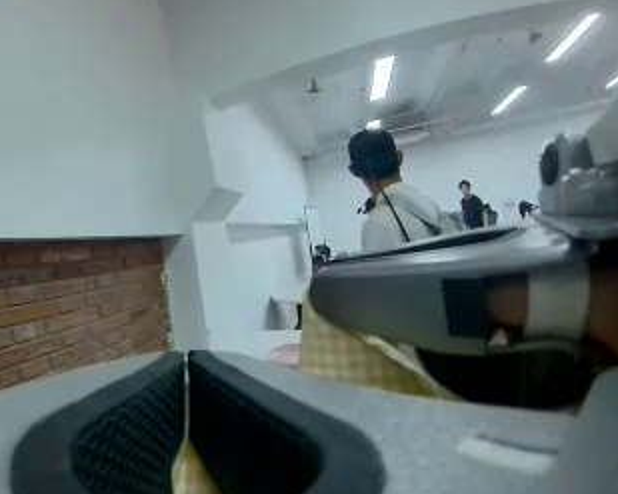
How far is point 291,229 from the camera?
476.5 cm

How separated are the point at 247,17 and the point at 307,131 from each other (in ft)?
13.523

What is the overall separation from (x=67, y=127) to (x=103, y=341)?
0.807 metres

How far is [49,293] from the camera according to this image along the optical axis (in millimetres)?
717

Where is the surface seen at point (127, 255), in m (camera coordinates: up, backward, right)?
(-0.051, -1.126, -0.759)

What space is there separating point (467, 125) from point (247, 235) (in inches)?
225.89

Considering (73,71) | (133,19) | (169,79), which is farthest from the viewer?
(169,79)

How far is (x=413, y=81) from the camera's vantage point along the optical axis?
4.817m

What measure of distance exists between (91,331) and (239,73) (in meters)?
1.406

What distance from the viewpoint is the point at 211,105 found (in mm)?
1433

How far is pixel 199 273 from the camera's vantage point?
1387 millimetres

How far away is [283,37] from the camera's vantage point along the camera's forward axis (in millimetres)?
1344

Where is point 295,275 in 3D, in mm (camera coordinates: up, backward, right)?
(-420, -4653, -199)

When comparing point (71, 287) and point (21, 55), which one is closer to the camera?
point (21, 55)

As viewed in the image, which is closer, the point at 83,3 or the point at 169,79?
the point at 83,3

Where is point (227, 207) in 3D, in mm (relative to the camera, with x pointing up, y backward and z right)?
(222, -1636, -446)

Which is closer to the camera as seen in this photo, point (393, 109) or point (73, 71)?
point (73, 71)

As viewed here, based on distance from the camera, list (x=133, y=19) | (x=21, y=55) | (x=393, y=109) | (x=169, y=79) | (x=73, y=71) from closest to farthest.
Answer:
(x=21, y=55) < (x=73, y=71) < (x=133, y=19) < (x=169, y=79) < (x=393, y=109)

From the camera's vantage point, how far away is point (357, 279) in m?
0.123

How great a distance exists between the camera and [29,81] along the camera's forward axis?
1.732 ft

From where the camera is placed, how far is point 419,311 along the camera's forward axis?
0.353 ft

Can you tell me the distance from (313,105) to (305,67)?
3.271m

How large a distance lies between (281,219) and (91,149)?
117.46 inches
